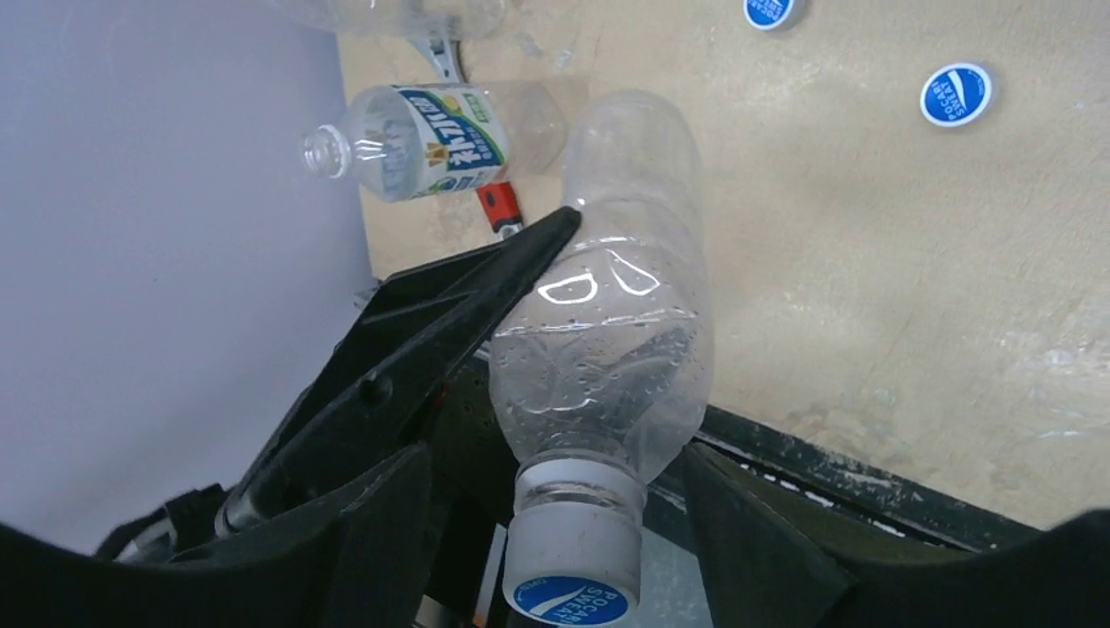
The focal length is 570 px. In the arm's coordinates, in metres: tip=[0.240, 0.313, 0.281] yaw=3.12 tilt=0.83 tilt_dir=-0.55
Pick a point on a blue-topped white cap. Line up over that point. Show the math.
Blue-topped white cap: pixel (957, 92)
Going straight down, the gripper lands at: (556, 460)
Offset right in the picture ≈ 0.029 m
Offset up in the picture ≈ 0.094 m
Picture right, in the arm's axes = (cos(yaw), sin(yaw)) = (cos(3.12), sin(3.12)) = (-1.000, 0.022)
Picture up, in the arm's axes = (-sin(yaw), cos(yaw)) = (-0.022, -1.000)
Move = offset right * picture right + offset up * picture up = 0.029 * (-1.000, 0.022) + 0.094 * (-0.022, -1.000) = (-0.031, -0.093) m
Goal = tip + move = (0.240, 0.313) + (-0.031, -0.093) = (0.209, 0.220) m
Distance to move = sqrt((-0.031)^2 + (-0.093)^2) = 0.098 m
Lined up already (within 0.02 m)? 0.098 >= 0.02, so no
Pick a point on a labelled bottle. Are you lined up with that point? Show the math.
Labelled bottle: pixel (602, 340)
Going straight down, the gripper lands at: (556, 460)
Offset right in the picture ≈ -0.002 m
Offset up in the picture ≈ 0.027 m
Picture right, in the arm's axes = (cos(yaw), sin(yaw)) = (cos(3.12), sin(3.12)) = (-1.000, 0.022)
Picture up, in the arm's axes = (-sin(yaw), cos(yaw)) = (-0.022, -1.000)
Move = offset right * picture right + offset up * picture up = -0.002 * (-1.000, 0.022) + 0.027 * (-0.022, -1.000) = (0.001, -0.027) m
Goal = tip + move = (0.240, 0.313) + (0.001, -0.027) = (0.241, 0.286) m
Distance to move = sqrt(0.001^2 + (-0.027)^2) = 0.027 m
Lined up (within 0.02 m)? 0.027 >= 0.02, so no
